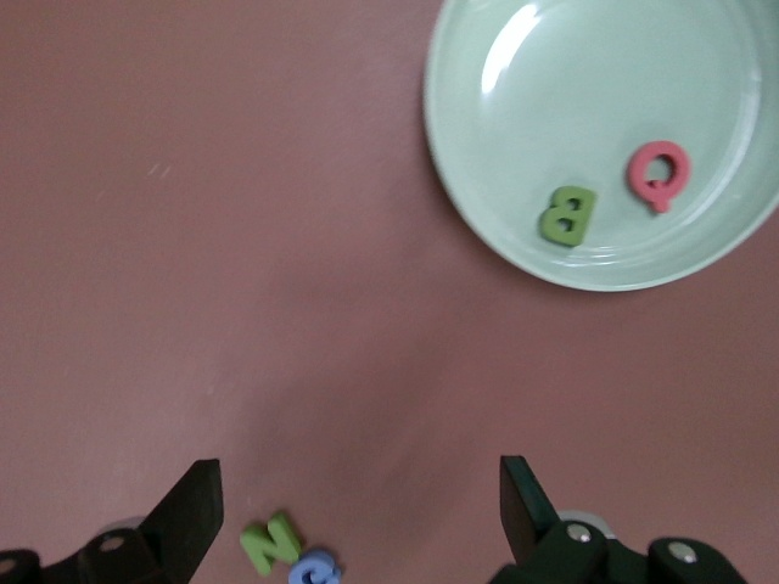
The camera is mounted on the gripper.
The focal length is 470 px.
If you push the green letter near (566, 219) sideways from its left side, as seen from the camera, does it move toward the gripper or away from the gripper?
away from the gripper

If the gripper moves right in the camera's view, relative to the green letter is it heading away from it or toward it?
toward it

